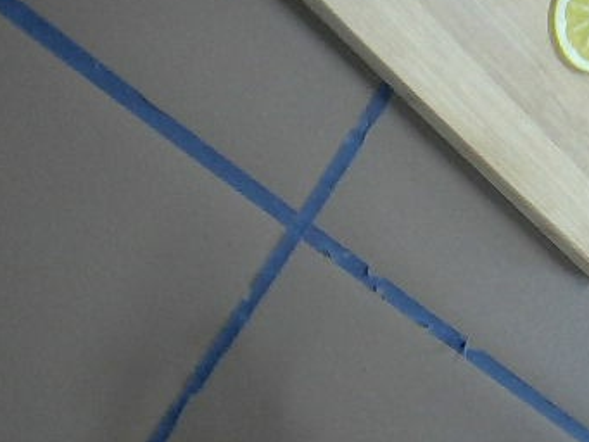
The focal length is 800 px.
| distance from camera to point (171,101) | 38 centimeters. |
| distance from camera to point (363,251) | 43 centimeters. |
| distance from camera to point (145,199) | 38 centimeters. |
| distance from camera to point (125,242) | 38 centimeters. |
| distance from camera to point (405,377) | 45 centimeters. |
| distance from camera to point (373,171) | 42 centimeters. |
